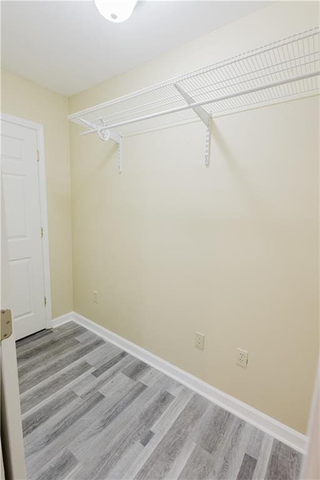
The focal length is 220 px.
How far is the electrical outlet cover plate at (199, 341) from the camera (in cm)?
168.8
